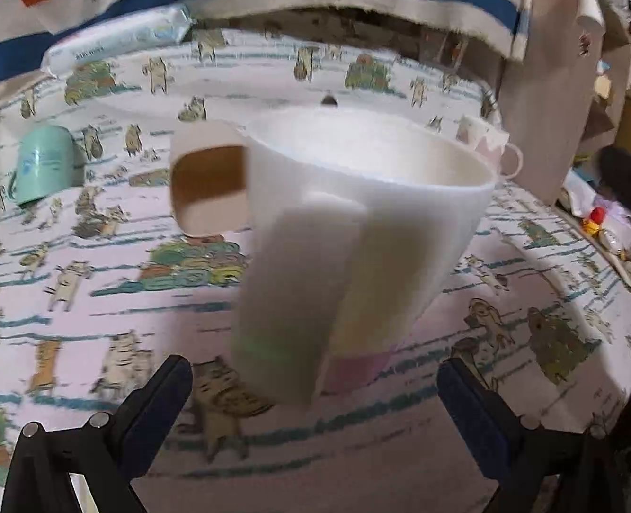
Distance of the spot at column 556, row 342 from the lens?
Answer: Approx. 159 mm.
What depth does the camera see the spot at column 76, row 248 at?
Answer: Approx. 179 mm.
Is the spot at column 79, row 342 or is the spot at column 268, row 62 the farther one from the camera?
Answer: The spot at column 268, row 62.
How far does the spot at column 556, row 342 sit from the spot at column 268, row 62?
Answer: Approx. 433 mm.
Tell me the distance from the camera to the spot at column 215, row 92.
Answer: Approx. 323 mm.
does the camera sit more than 91 mm from the spot at column 201, row 220
Answer: Yes.
